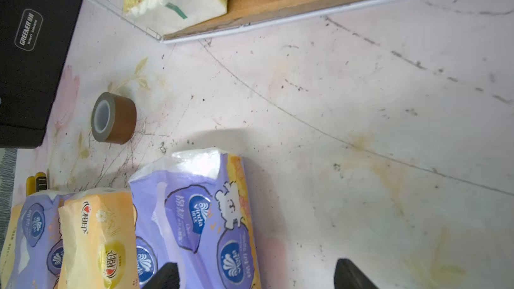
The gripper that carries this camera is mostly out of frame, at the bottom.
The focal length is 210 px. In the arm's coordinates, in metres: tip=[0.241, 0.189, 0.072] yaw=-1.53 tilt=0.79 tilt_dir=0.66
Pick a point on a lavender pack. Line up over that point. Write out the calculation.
Lavender pack: at (204, 228)
Going straight down, the gripper lands at: (301, 241)
Offset right in the picture ~ -0.051 m
Offset up in the picture ~ 0.009 m
Picture right, in the arm's axes = (cos(yaw), sin(yaw)) = (cos(-1.53), sin(-1.53)) = (0.041, -0.999)
Picture up, in the arm's axes = (-sin(yaw), cos(yaw)) = (0.999, 0.041)
Move = offset right * picture right + offset up * picture up = -0.051 * (0.041, -0.999) + 0.009 * (0.999, 0.041) = (0.007, 0.051) m
New position = tip + move = (0.241, 0.189) + (0.007, 0.051) = (0.248, 0.240) m
Length of the move = sqrt(0.007**2 + 0.051**2) = 0.051 m
Lined up to begin with (within 0.02 m)? 0.051 >= 0.02, so no
